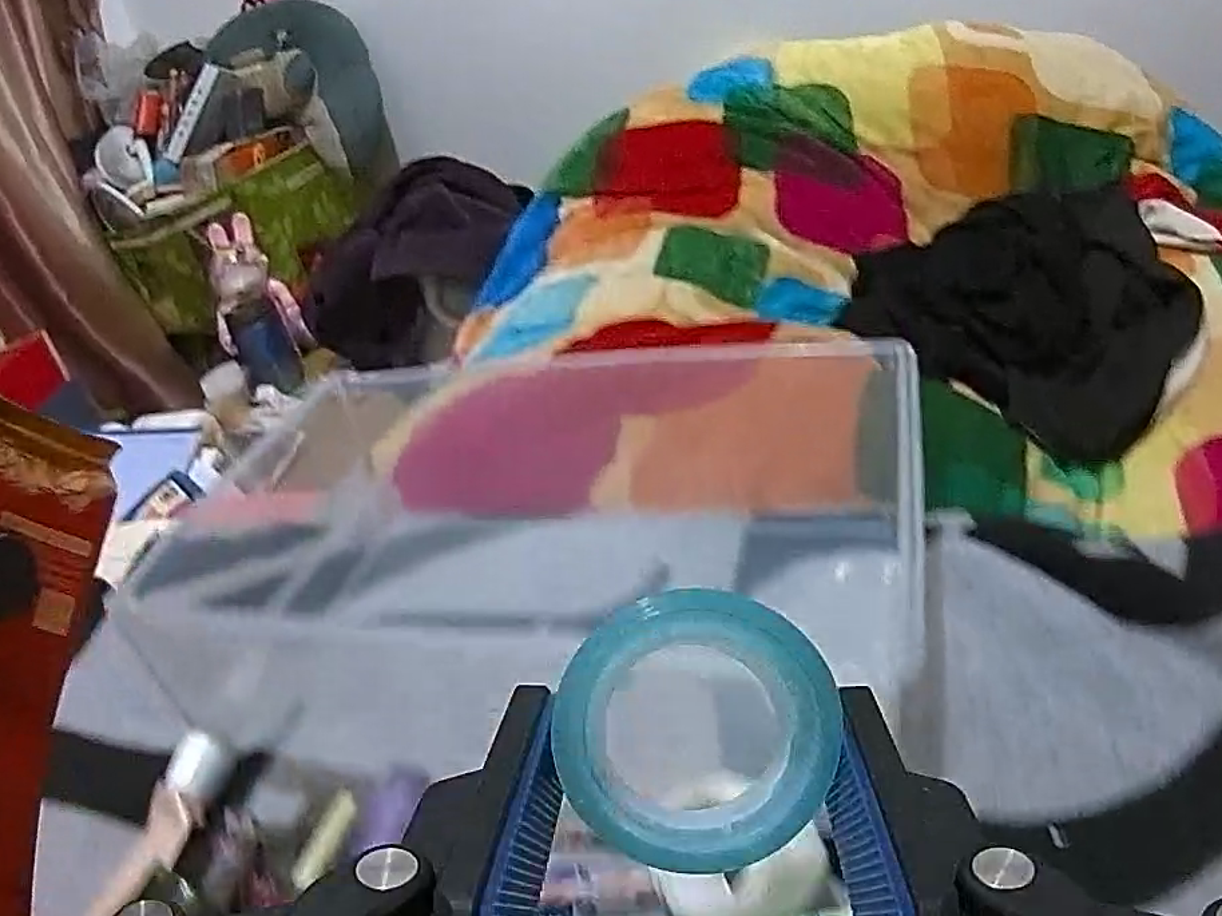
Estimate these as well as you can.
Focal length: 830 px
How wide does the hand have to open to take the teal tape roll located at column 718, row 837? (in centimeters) 3.8
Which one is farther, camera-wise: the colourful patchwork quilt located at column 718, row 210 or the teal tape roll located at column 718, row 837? colourful patchwork quilt
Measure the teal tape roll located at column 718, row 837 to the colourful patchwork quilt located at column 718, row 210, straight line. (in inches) 29.5
